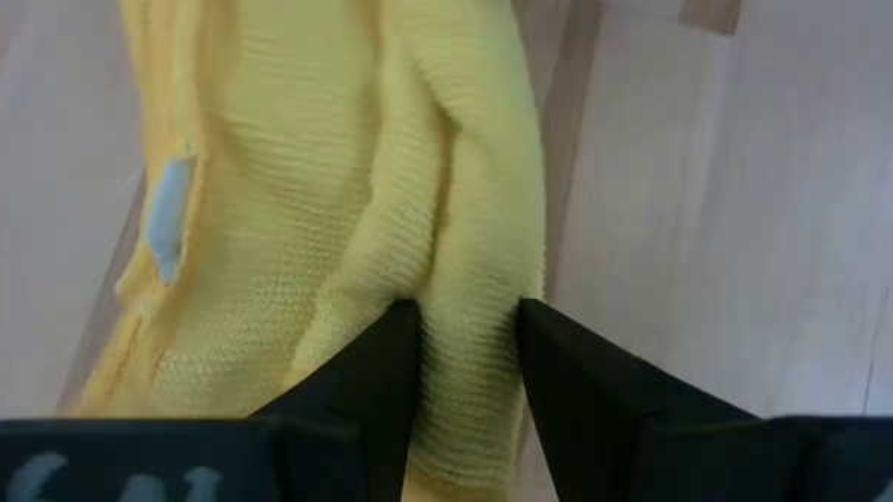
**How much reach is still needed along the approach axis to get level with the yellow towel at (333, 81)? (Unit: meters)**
Approx. 0.019 meters.

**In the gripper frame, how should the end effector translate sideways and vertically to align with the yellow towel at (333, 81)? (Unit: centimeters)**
Left 3.0 centimeters, up 5.1 centimeters.

